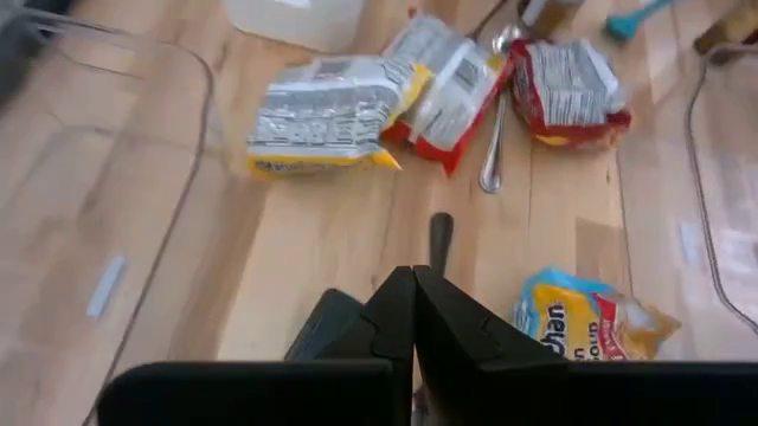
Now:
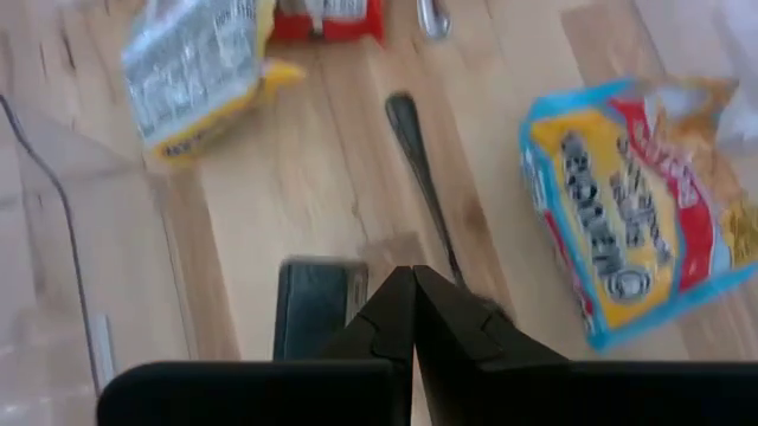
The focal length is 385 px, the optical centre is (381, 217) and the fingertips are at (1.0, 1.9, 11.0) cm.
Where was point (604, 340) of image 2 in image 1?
out of view
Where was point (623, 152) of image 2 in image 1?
[591, 335]
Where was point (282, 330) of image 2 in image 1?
[302, 342]
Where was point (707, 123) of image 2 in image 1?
[652, 344]
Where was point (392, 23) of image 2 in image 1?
[462, 163]
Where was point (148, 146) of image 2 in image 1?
[251, 152]
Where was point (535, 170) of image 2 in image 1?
[525, 318]
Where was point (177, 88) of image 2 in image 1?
[301, 128]
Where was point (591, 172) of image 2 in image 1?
[564, 338]
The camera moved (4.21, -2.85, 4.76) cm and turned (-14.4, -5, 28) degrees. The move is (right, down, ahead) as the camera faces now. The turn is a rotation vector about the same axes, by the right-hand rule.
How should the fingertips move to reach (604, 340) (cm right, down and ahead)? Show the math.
Match in image 1: out of view, so can't triangulate
Estimated depth ≈ 21.2 cm
Right of the camera ≈ 12.4 cm
Down from the camera ≈ 6.9 cm
Offset = (right, down, depth) - fingertips = (12.4, 6.9, 21.2) - (1.0, 1.9, 11.0) = (11.4, 5.0, 10.2) cm
Between the fingers? no
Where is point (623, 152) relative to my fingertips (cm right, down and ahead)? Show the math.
Match in image 1: (591, 335)
Lens distortion: small
With the camera's turn undone = (591, 335) rotated by (14.4, 5, -28) degrees = (643, 118)
Parallax in y = 118 - 152 = -34 px
Pixels from centre = 118 - 217 = -99 px
Depth = (focal length × move down - pixels from centre × move ahead) / parallax = (385 × (-2.85) - (-99) × 4.76) / (-34) = (-1097.25 - (-471.24)) / (-34) = -626.01 / (-34) = 18.4 cm
Right of the camera ≈ 11.7 cm
Down from the camera ≈ -3.2 cm
Offset = (right, down, depth) - fingertips = (11.7, -3.2, 18.4) - (1.0, 1.9, 11.0) = (10.7, -5.1, 7.4) cm
Between the fingers? no
